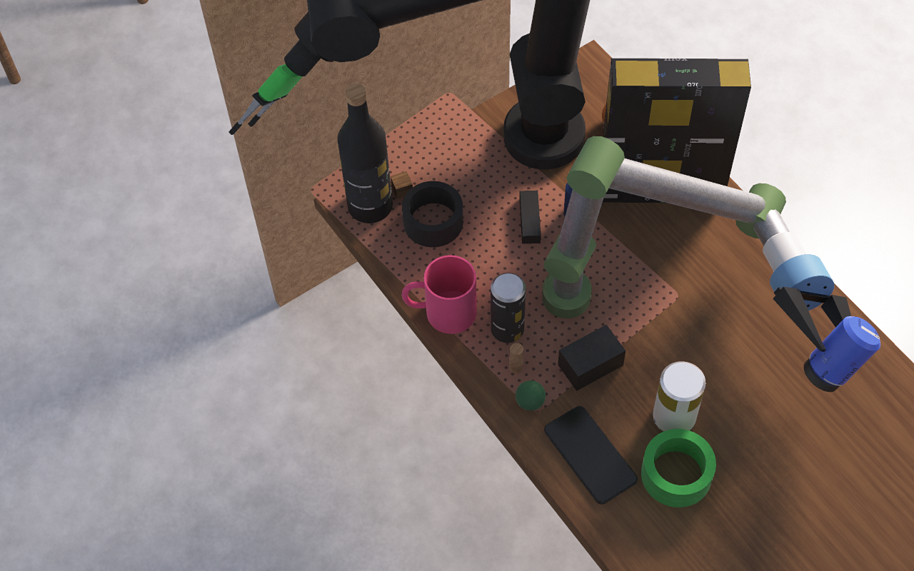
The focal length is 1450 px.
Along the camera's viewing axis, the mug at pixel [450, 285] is 2.32 m out.
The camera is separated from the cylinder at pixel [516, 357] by 2.21 m.
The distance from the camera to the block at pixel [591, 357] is 2.21 m.
